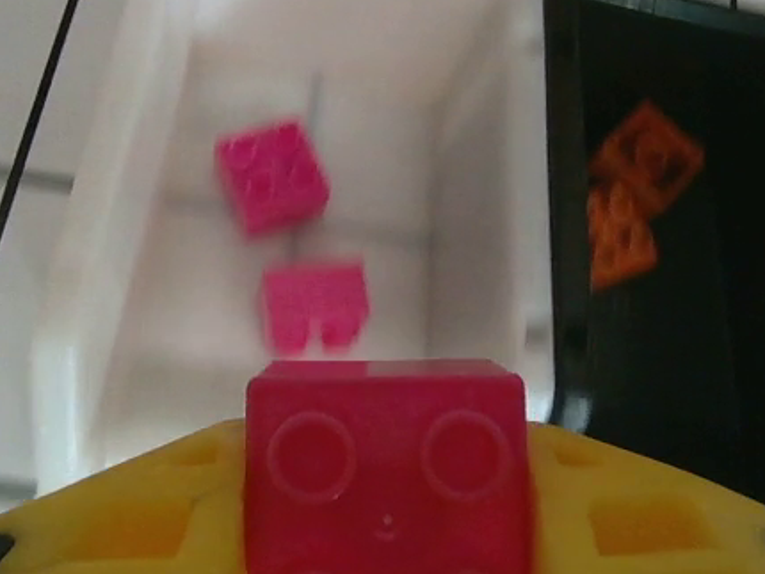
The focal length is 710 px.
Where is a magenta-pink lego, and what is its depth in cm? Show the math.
Location: (386, 487)
Opposite edges: (244, 494), (534, 494)
Apparent size = 534 - 244 = 290 px
Actual size ≈ 3.1 cm
Depth = focal length · actual size / apparent size = 710 · 3.1 / 290 = 7.6 cm
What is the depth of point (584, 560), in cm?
6.0
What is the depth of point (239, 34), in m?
0.258
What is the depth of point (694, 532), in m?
0.068
